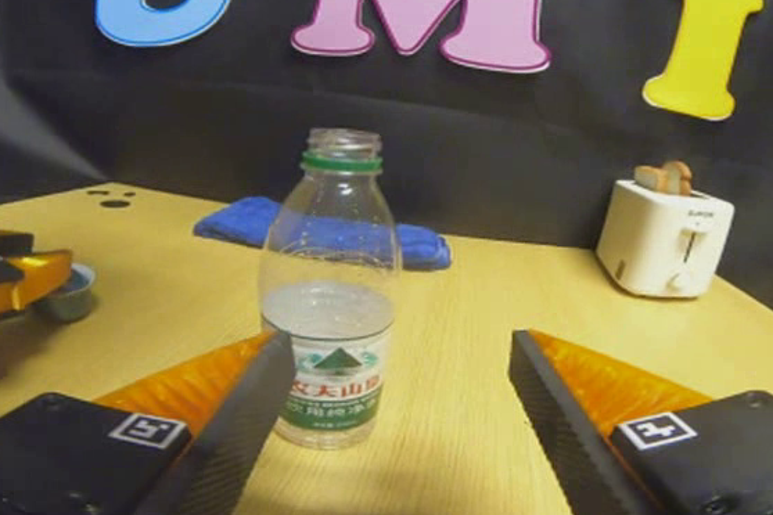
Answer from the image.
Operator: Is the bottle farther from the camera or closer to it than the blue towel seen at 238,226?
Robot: closer
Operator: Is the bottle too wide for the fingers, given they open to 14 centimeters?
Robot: no
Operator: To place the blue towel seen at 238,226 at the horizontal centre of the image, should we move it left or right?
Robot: right
